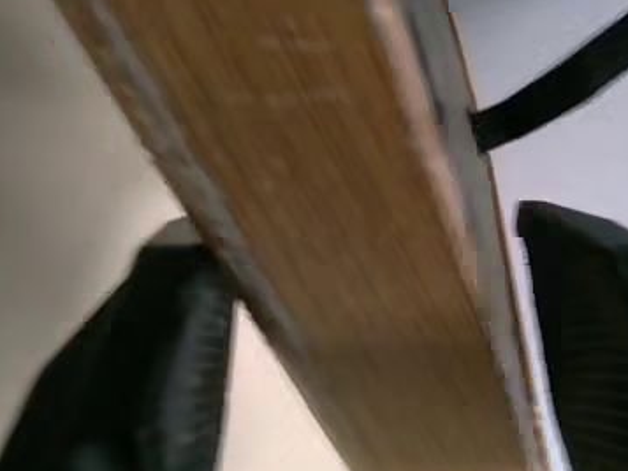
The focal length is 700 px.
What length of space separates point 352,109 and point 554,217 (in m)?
0.043

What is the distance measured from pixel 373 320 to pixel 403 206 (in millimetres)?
16

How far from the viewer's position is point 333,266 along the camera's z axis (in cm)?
7.4

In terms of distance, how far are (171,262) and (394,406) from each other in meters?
0.033

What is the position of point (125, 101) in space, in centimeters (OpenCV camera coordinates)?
(-1.7, -1.3, 6.4)

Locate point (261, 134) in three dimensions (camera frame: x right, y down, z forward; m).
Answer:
(-0.005, -0.010, 0.065)

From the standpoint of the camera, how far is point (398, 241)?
2.67 inches

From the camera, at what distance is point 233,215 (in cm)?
7.1

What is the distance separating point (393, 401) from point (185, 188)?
3.7 centimetres

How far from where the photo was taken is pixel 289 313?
0.261 feet

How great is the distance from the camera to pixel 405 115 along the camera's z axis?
0.199ft

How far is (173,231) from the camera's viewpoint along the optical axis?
0.079 metres

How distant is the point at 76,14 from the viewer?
2.37 inches

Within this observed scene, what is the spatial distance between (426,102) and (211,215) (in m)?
0.025

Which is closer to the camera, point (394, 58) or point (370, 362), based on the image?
point (394, 58)

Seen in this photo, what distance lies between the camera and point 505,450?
0.302 feet

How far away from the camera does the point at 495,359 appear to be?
78 mm

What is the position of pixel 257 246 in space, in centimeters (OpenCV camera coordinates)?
(-0.6, 0.1, 7.3)
